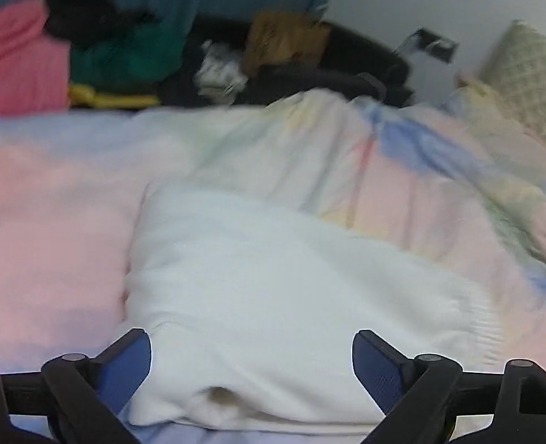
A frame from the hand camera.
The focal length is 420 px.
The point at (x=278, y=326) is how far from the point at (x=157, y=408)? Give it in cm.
10.8 cm

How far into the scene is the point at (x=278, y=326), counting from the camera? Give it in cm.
30.6 cm

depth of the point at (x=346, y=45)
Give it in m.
1.614 m

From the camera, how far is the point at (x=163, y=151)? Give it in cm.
55.8 cm

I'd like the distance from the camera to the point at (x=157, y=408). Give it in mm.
244 mm

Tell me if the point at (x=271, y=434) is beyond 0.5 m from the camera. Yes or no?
No

